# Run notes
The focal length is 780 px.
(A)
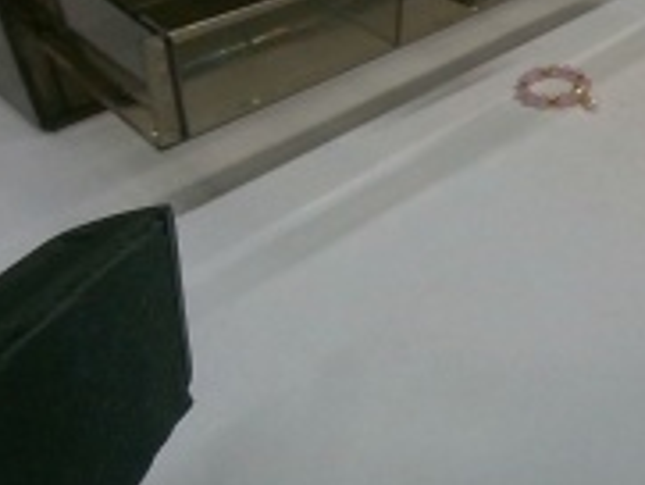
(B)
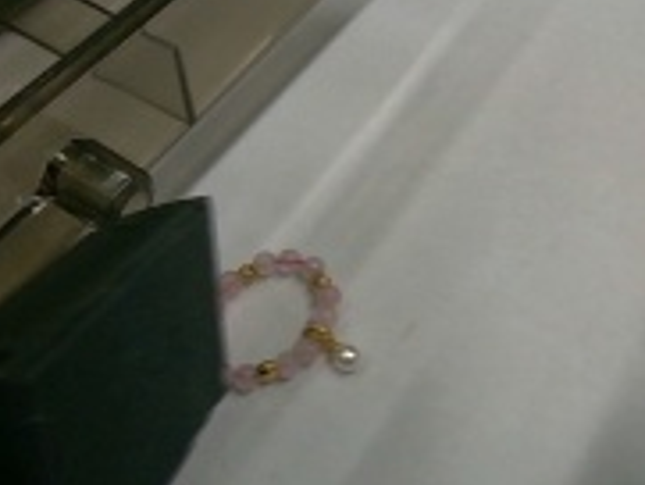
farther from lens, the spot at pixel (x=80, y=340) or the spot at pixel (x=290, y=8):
The spot at pixel (x=290, y=8).
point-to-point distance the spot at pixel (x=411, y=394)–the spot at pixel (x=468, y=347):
1.4 centimetres.
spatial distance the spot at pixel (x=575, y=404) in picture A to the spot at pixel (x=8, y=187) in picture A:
17.4 centimetres.
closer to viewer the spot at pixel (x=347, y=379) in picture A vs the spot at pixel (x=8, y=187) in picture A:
The spot at pixel (x=347, y=379) in picture A.
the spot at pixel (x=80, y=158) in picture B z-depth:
10.8 centimetres.
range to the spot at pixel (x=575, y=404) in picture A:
17.5 centimetres.
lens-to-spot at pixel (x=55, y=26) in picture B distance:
13.3 centimetres.
